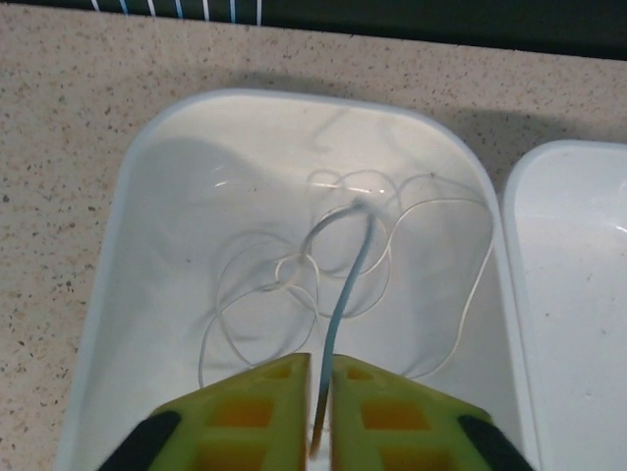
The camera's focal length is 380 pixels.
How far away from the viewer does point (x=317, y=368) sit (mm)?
197 mm.

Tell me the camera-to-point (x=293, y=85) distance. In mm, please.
260 mm.

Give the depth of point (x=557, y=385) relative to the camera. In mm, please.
212 mm.

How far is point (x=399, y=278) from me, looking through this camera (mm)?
219 mm.

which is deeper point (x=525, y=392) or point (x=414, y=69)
Point (x=414, y=69).

